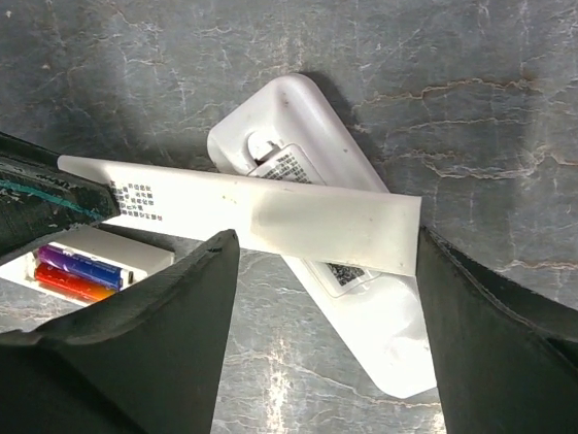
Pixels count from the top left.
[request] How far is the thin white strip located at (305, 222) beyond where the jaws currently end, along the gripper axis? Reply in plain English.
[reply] The approach depth from the fingertips to the thin white strip located at (305, 222) is about 0.3 in.
